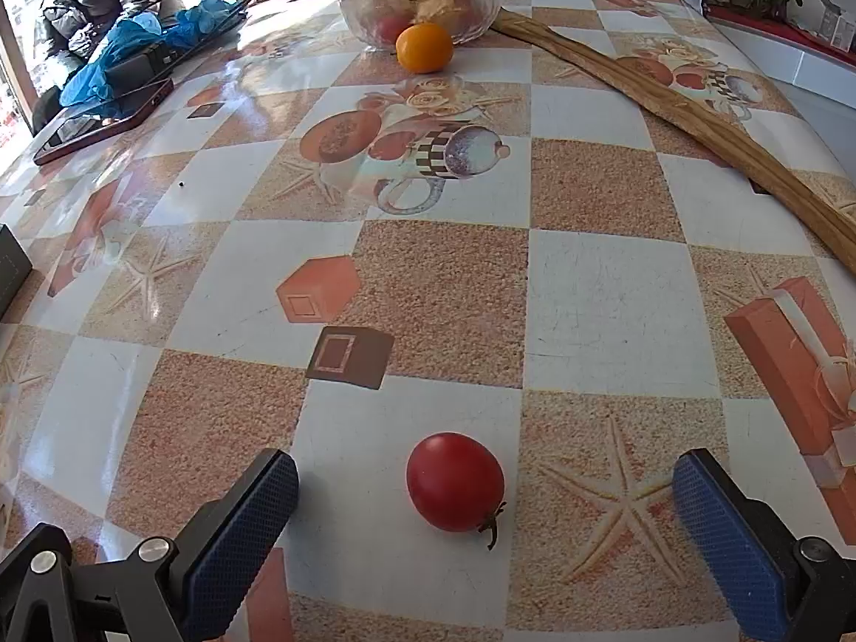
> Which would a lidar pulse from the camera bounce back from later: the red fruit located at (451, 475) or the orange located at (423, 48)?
the orange
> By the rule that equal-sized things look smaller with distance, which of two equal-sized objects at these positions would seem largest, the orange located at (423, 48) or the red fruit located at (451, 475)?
the red fruit
